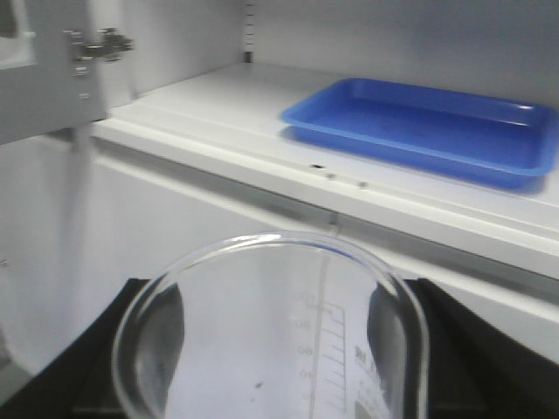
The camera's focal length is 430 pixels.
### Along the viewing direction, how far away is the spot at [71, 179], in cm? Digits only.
72.6

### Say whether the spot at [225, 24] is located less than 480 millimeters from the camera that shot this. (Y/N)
N

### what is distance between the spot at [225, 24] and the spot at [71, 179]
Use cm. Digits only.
43.4

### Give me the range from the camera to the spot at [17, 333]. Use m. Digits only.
1.199

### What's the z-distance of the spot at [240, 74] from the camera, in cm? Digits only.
88.5

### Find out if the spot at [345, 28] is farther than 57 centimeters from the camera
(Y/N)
Y

